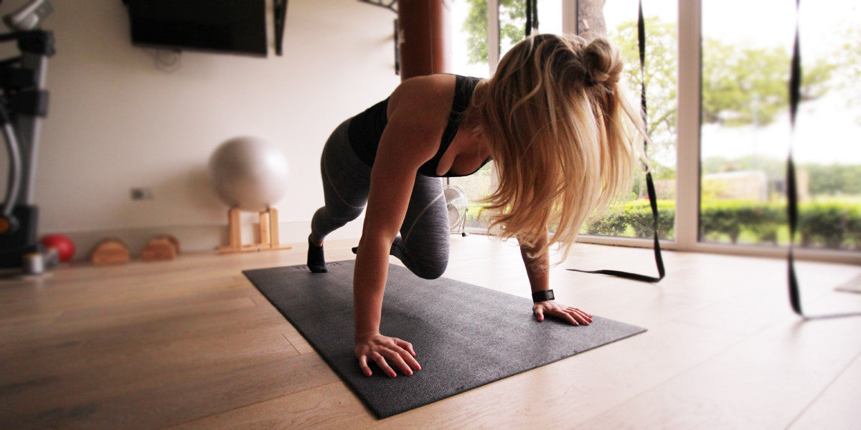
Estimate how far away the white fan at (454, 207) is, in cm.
288.3
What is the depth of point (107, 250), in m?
2.336
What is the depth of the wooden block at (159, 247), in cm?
246.1
